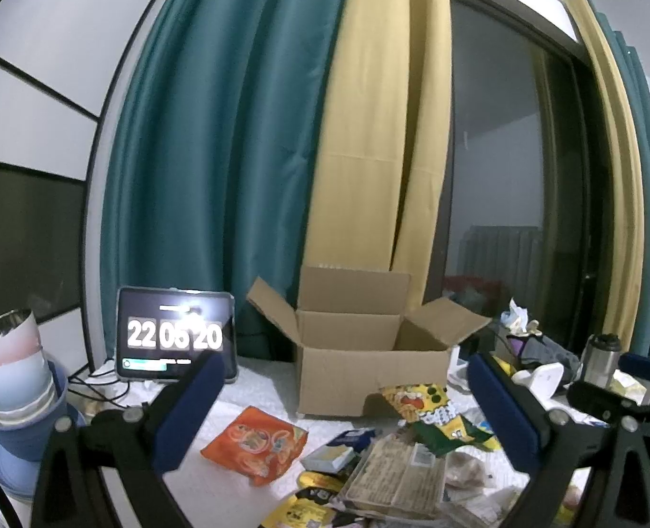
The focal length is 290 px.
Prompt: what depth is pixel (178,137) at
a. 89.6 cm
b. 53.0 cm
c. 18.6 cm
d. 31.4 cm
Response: b

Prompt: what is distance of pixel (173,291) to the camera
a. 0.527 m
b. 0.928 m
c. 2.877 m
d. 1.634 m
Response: a

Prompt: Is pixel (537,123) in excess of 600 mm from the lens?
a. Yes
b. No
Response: a

